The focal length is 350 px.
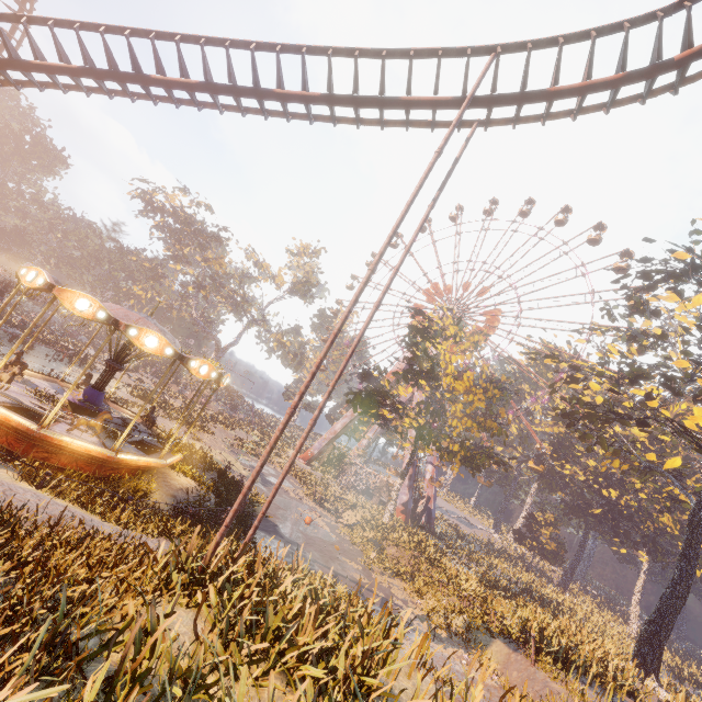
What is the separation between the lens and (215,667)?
5066 mm

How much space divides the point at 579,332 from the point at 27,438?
28.8 meters

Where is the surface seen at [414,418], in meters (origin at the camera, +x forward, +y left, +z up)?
(25.09, -4.51, -4.82)

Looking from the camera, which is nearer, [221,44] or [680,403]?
[221,44]

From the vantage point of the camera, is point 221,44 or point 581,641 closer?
point 221,44

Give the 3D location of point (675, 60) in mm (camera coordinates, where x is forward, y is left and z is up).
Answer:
(9836, -9083, 8130)

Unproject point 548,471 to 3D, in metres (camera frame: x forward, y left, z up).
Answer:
(51.38, -28.98, -17.58)

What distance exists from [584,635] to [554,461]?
3286 centimetres

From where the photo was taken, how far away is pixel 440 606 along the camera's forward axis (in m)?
17.2

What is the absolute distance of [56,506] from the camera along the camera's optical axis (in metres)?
7.70

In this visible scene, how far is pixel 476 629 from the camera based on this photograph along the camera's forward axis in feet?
50.7

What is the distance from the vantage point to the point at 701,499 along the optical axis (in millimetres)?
21641

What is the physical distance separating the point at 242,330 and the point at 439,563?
53.1 meters

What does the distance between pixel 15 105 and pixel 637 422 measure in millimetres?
117984

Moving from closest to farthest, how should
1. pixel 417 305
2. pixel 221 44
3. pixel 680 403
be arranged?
pixel 221 44, pixel 680 403, pixel 417 305

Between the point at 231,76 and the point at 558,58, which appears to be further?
the point at 231,76

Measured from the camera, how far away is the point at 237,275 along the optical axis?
61.6m

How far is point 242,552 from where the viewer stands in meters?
7.52

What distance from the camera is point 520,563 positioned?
50.2 meters

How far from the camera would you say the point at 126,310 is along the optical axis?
12.9 meters

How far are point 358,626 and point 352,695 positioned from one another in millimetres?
1728

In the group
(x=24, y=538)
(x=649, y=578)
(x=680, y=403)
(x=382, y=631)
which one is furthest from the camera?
(x=649, y=578)

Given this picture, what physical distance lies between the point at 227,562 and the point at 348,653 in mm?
2907
